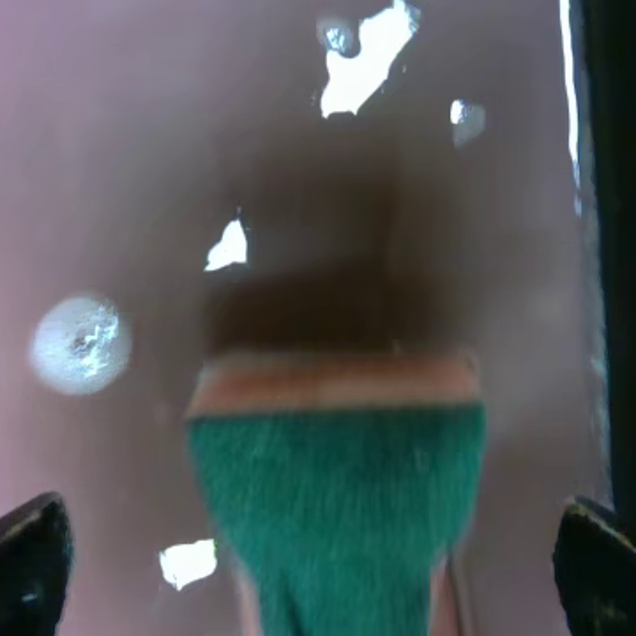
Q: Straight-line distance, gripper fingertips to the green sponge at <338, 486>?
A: 0.009 m
